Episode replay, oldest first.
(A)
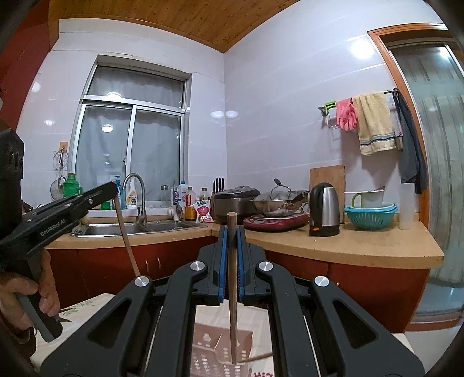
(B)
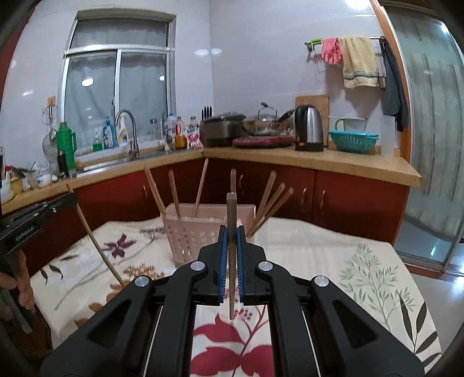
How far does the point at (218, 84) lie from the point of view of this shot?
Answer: Approximately 5.3 feet.
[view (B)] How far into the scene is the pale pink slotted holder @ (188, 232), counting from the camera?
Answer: 1.1 feet or so.
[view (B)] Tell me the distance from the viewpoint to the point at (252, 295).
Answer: That's 0.2 feet.
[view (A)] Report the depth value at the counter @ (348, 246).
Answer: It's 1.6 feet away.
